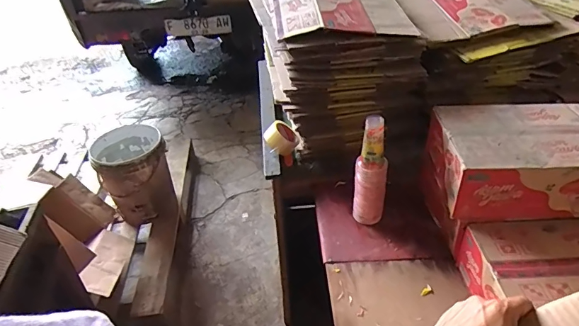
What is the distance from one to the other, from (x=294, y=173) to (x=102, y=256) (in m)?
0.731

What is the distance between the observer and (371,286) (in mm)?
875

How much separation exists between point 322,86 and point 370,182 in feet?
0.916

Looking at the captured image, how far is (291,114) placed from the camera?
106.2cm

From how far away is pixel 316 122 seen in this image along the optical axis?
3.568 ft

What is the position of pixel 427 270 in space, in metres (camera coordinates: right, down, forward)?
(0.311, 0.241, 0.904)

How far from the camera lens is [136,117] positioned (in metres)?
2.727

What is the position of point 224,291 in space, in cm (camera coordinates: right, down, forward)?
(-26.9, 52.7, 165.2)

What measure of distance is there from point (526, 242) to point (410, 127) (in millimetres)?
419

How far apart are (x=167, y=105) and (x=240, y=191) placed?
1.099 metres

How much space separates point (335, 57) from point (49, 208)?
108.7 cm

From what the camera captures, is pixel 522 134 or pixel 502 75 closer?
pixel 522 134

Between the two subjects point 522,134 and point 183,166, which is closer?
point 522,134

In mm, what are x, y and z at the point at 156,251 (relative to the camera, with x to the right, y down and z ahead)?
(-539, 356, 1624)

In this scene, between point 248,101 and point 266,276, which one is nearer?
point 266,276

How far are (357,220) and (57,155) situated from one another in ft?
6.697

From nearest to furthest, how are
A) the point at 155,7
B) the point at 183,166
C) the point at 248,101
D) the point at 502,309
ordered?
the point at 502,309 < the point at 183,166 < the point at 155,7 < the point at 248,101

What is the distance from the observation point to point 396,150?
1.103 m

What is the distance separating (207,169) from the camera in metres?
2.306

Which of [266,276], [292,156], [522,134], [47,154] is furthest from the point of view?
[47,154]

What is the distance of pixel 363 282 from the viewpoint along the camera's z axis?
0.882 m

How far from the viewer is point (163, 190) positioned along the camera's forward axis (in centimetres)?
167.9

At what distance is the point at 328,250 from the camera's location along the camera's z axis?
95.2 centimetres
